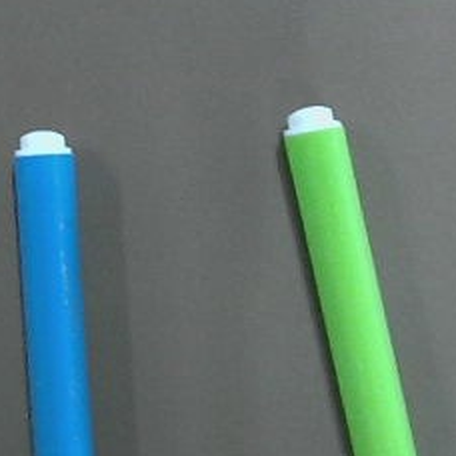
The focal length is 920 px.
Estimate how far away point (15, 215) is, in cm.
25.4
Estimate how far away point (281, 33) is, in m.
0.252
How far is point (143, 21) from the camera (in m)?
0.255
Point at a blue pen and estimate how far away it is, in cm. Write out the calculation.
Pixel: (43, 159)
Edges: (29, 367), (85, 364)
Size in pixels = √((85 - 29)² + (367 - 364)²) = 56 px
Real size ≈ 1.5 cm
Depth = focal length · real size / size in pixels = 920 · 1.5 / 56 = 24.6 cm
